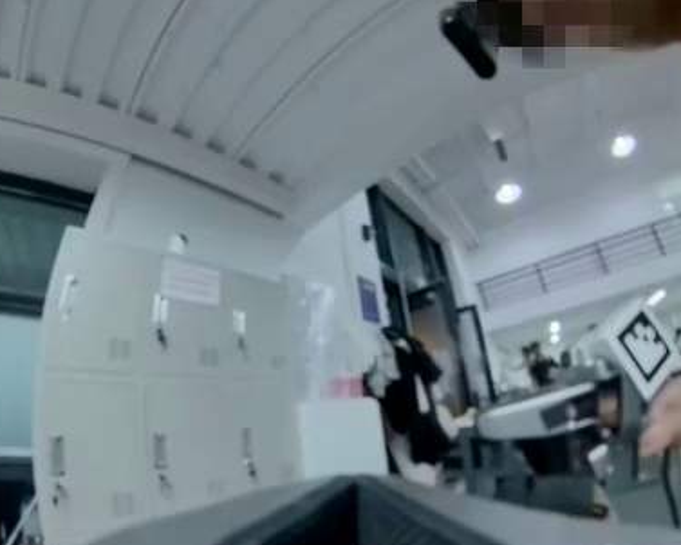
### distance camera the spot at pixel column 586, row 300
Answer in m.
4.770 m

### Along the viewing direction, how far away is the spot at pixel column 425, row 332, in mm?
3379 mm

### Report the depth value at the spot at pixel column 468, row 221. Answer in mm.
6283 mm

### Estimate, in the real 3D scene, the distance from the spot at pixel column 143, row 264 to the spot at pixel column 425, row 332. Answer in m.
3.213 m

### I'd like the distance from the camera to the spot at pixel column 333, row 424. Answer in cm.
103.9 cm

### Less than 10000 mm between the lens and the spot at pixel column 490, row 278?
Yes

